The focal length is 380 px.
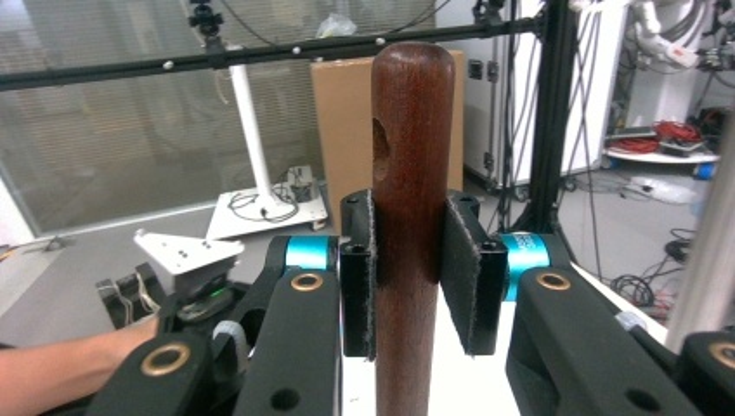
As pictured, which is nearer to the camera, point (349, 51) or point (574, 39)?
point (349, 51)

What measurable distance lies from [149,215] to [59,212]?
0.49 metres

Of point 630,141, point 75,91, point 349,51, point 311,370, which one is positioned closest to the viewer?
point 311,370

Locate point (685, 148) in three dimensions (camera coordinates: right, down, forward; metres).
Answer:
(2.053, -0.382, 2.409)

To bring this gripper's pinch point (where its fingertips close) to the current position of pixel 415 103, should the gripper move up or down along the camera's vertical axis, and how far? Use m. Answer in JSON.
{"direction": "up", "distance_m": 0.030}

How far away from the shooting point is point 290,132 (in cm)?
245.9

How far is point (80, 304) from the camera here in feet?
5.70

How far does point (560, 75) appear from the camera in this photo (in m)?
1.28

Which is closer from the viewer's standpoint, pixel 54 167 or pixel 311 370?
pixel 311 370

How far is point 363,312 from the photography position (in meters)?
0.08

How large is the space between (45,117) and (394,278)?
9.090ft

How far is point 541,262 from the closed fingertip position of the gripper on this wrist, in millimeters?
44

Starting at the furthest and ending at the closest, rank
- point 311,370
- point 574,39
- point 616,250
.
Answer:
point 616,250 > point 574,39 > point 311,370

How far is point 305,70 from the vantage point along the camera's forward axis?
7.659 ft

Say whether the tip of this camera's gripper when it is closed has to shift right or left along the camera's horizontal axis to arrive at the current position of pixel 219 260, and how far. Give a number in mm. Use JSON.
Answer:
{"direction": "left", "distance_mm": 137}

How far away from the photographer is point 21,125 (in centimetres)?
209.7

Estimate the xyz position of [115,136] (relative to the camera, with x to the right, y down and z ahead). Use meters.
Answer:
(-1.517, -0.430, 2.254)

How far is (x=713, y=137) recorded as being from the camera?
2.43 m

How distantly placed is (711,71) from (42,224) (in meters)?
4.50

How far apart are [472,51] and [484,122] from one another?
415mm

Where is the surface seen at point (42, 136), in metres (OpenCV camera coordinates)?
(-1.860, -0.409, 2.142)

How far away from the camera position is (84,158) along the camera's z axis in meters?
2.25

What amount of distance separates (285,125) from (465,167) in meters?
1.23

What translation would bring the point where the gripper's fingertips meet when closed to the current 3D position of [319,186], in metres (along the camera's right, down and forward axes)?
(-0.320, -0.146, 2.379)

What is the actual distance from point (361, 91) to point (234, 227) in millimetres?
1043

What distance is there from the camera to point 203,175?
8.167ft

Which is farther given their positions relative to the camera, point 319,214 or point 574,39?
point 319,214
